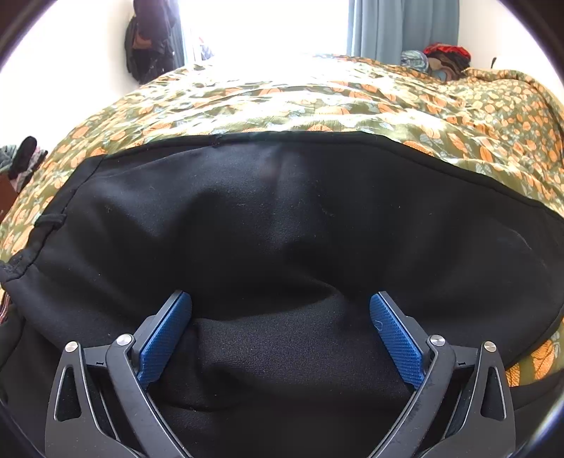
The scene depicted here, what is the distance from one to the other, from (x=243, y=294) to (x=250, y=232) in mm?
32

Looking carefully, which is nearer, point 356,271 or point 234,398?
point 234,398

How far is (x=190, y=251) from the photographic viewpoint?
0.11 metres

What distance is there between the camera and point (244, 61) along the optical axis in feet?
2.34

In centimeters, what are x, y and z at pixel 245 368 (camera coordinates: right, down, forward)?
(-1.4, 5.7, 7.9)

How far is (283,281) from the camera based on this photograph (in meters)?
0.10

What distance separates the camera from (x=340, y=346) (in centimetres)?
8.6

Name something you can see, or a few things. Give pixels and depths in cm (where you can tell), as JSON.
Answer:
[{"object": "blue curtain", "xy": [398, 28]}, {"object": "black pants", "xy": [282, 218], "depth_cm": 11.6}, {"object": "green bedspread", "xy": [317, 98]}]

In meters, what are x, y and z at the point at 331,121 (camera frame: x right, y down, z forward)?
(0.050, -0.106, 0.181)

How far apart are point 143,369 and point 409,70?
62.27 inches

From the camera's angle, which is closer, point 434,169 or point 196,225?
point 196,225

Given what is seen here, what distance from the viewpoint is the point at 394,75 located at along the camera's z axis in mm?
649

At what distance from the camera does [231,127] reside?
0.597ft

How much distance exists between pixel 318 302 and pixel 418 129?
21.6 cm

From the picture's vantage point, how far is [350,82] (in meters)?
0.37

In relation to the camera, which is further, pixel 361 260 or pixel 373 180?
pixel 373 180

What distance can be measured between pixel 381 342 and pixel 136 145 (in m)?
0.27

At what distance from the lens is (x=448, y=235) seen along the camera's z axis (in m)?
0.11
